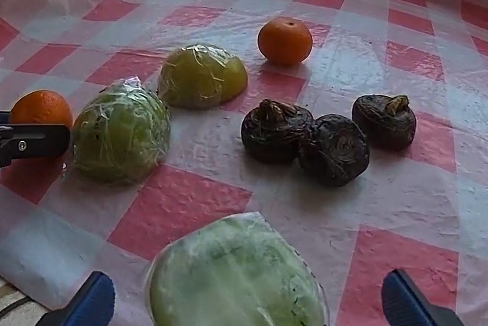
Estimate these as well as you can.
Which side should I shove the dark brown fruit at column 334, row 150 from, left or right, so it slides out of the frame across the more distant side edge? right
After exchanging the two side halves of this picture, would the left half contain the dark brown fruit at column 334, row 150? yes
